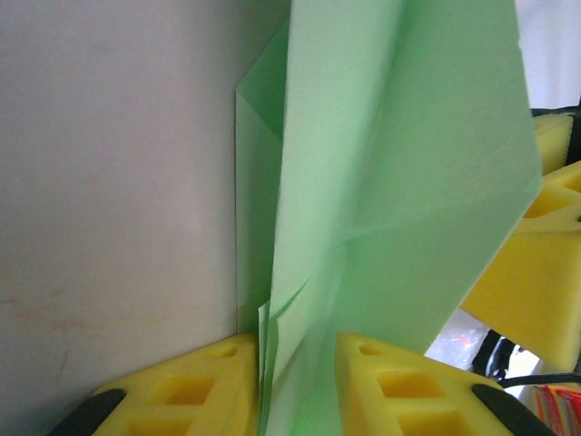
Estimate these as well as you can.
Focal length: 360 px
Q: what sideways move puts the gripper in line with the folded paper at (399, 163)?
A: The left/right displacement of the folded paper at (399, 163) relative to the tool tip is 1.0 inches to the right.
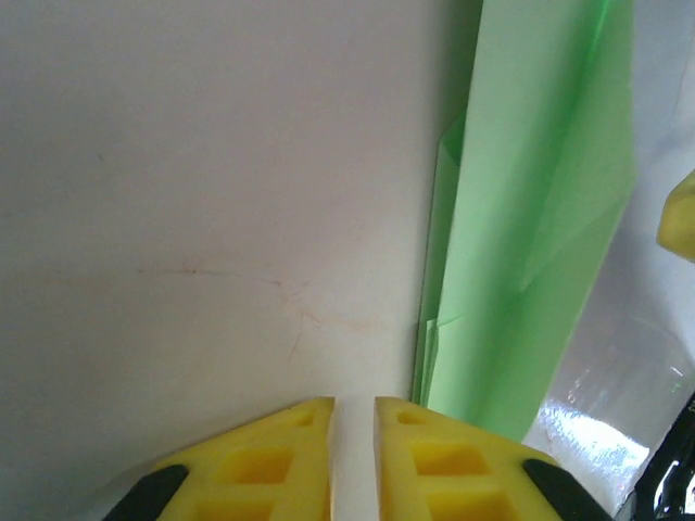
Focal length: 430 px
Q: what sideways move puts the gripper in line with the plane at (521, 217)?
A: The left/right displacement of the plane at (521, 217) relative to the tool tip is 2.1 inches to the right.
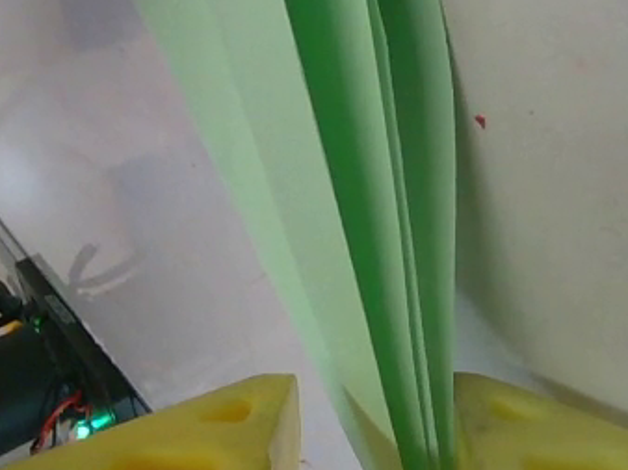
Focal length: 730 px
Q: what sideways move puts the gripper in line with the folded layers at (329, 38)?
A: The left/right displacement of the folded layers at (329, 38) relative to the tool tip is 0.2 inches to the left.
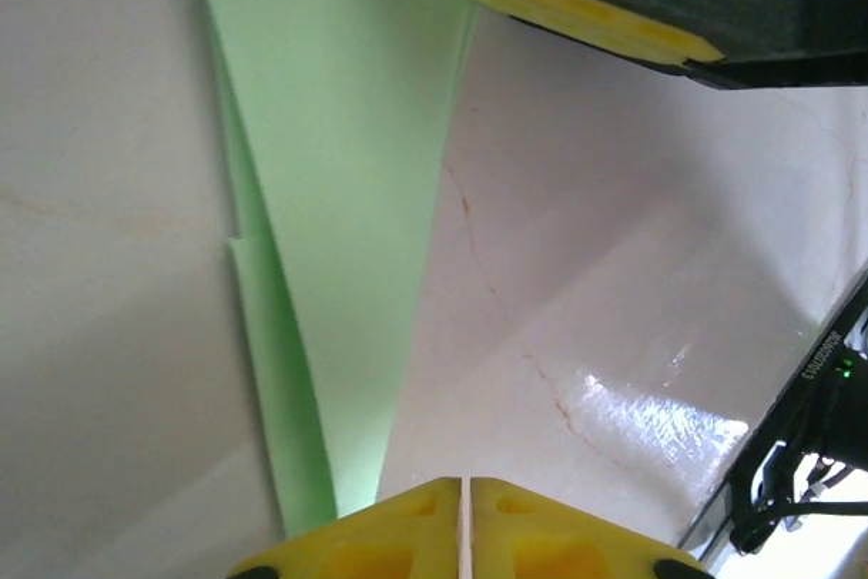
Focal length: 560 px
Q: what sideways move puts the gripper in line with the folded paper sheet at (342, 170)?
A: The left/right displacement of the folded paper sheet at (342, 170) relative to the tool tip is 0.9 inches to the left.
